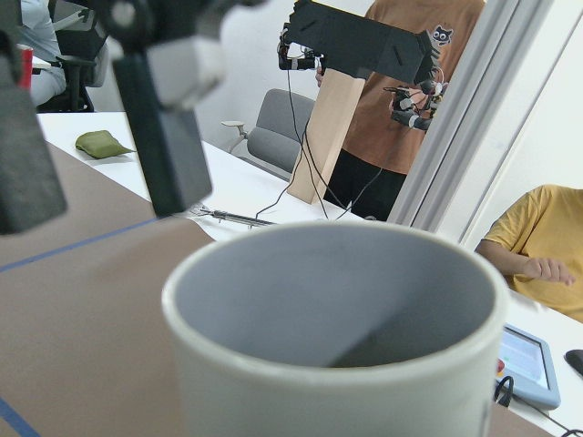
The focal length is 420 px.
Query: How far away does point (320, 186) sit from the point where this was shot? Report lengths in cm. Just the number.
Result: 131.3
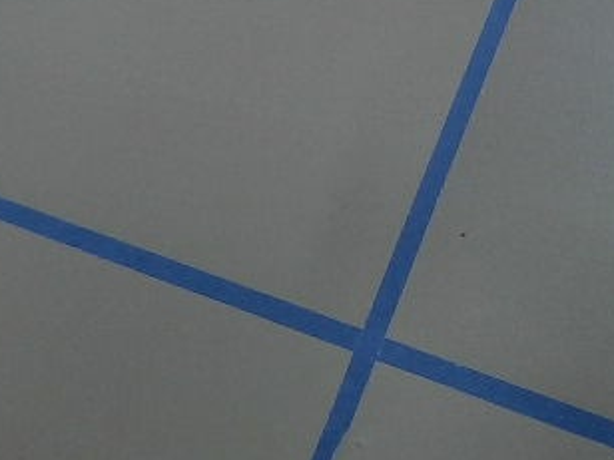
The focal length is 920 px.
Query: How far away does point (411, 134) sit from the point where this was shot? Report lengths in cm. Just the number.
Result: 40.7
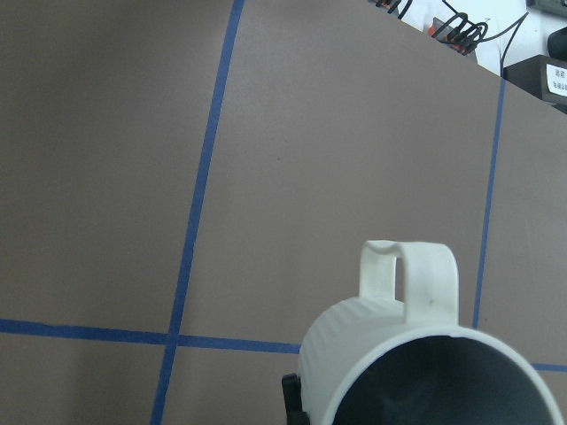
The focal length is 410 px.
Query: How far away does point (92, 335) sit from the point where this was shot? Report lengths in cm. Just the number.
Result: 33.0
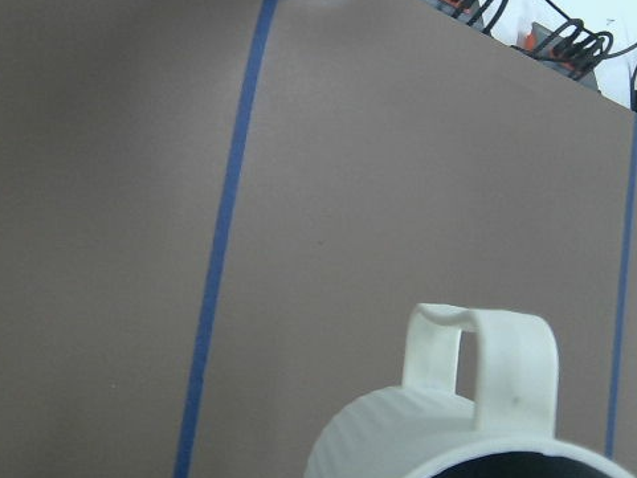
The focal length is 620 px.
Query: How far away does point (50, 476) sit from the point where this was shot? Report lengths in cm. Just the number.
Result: 33.4
